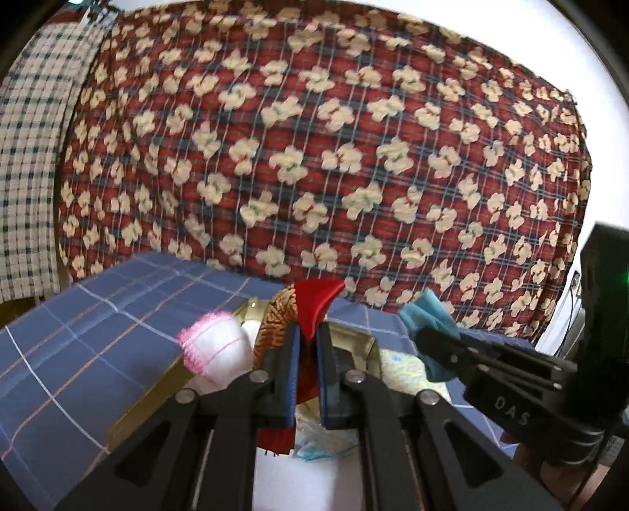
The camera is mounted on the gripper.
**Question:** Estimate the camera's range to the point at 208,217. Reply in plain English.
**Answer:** Measured from the camera, the point at 208,217 is 48.2 cm away.

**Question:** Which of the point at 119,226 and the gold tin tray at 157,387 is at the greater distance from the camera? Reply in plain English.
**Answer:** Checking the point at 119,226 against the gold tin tray at 157,387, the farther from the camera turns out to be the point at 119,226.

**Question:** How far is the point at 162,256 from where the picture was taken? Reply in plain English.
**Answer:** The camera's distance to the point at 162,256 comes out to 51.8 cm.

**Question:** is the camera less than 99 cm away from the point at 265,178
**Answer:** yes

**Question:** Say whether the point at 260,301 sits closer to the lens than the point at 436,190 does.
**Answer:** yes

